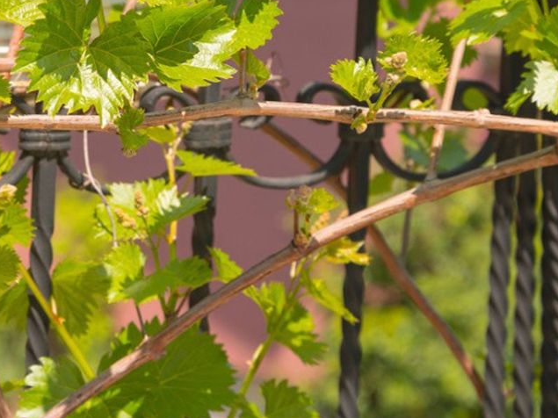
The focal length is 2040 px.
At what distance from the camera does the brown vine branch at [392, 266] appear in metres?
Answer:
Around 1.68 m.
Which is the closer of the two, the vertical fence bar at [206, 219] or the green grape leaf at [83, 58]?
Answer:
The green grape leaf is the nearer one.
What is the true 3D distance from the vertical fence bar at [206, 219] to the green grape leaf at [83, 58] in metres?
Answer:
It's about 0.30 m.
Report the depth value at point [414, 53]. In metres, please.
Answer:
That's 1.39 m.
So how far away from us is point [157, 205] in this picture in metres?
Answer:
About 1.49 m.
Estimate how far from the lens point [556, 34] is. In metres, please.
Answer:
Somewhere near 1.43 m.
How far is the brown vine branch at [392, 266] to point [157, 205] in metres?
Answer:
Roughly 0.27 m.
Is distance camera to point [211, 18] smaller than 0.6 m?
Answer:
no
